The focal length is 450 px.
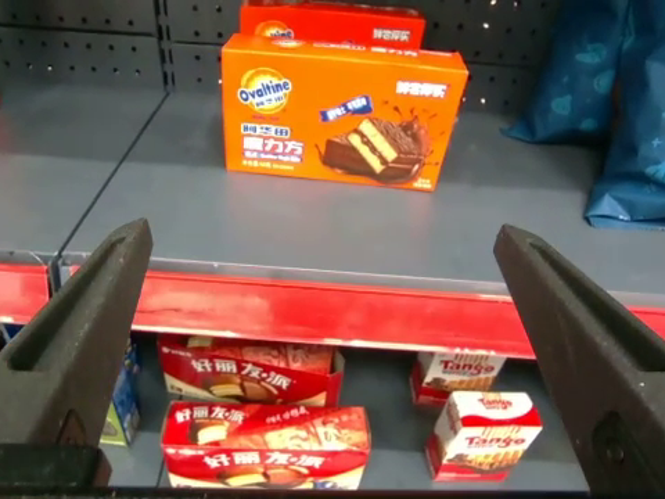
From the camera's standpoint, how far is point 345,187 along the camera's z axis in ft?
1.107

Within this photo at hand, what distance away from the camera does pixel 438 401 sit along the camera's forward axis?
2.125ft

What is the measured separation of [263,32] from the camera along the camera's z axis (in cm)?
38.1

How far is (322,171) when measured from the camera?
0.335 m

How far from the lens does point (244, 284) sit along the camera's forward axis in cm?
26.6

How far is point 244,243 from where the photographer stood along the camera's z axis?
0.914 feet

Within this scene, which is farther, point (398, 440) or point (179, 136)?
point (398, 440)

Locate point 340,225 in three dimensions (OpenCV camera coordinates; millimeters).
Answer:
(4, -16, 303)

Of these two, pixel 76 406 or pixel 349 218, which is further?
pixel 349 218

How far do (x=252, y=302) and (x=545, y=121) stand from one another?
31.6cm

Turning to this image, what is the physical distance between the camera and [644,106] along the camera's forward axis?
0.335 metres

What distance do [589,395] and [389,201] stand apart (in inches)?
9.86

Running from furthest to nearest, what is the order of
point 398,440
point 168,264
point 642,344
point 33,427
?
point 398,440
point 168,264
point 642,344
point 33,427

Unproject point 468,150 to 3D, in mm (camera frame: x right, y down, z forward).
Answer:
(120, -88, 410)

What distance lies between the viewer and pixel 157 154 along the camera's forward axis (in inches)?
13.71

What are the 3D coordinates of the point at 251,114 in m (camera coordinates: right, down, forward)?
(-0.057, -0.094, 0.308)

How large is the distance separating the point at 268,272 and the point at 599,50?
32.1cm

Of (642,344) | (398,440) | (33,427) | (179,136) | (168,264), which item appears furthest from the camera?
(398,440)

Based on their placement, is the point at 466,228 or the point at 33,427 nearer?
the point at 33,427

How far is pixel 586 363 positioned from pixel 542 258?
0.092 feet

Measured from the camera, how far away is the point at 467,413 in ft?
1.698

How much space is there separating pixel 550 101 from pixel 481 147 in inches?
2.73
